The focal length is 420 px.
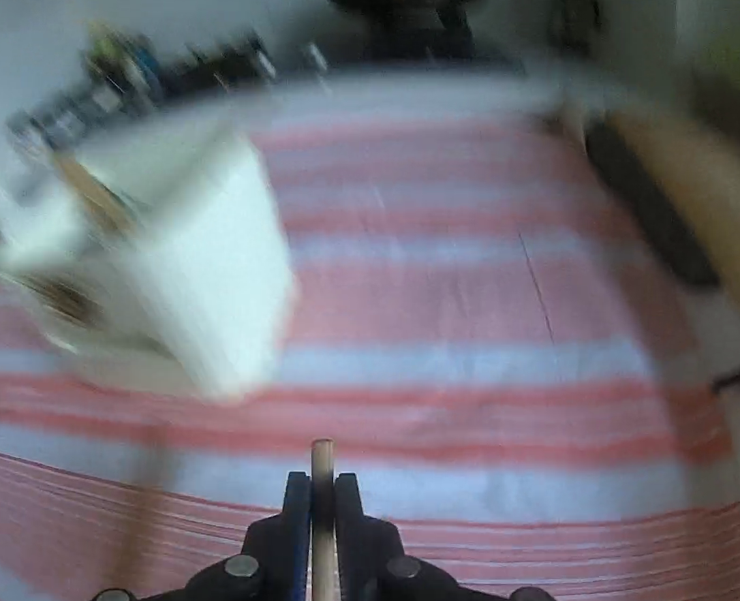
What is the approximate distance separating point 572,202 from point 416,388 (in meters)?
0.251

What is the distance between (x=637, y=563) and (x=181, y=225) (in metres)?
0.268

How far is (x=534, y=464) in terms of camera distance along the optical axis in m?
0.193

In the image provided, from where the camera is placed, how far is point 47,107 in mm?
711

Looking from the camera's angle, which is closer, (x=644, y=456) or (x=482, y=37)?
(x=644, y=456)

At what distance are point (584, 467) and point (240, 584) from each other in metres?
0.191

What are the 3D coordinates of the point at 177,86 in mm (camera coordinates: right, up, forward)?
(-384, 476, 743)

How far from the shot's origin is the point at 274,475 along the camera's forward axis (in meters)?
0.204

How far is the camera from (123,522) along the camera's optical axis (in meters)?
0.183

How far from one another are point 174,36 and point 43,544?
1.243 meters

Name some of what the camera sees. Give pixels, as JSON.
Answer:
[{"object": "wooden board", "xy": [736, 209]}]

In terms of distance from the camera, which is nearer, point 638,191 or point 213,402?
point 213,402

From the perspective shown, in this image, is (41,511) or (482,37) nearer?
(41,511)

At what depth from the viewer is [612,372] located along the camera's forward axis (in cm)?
22.1

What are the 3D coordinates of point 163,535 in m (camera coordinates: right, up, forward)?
(-0.110, -0.124, 0.179)

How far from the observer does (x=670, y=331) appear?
0.776ft

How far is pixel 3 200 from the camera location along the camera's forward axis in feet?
2.019

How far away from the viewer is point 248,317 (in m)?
0.230
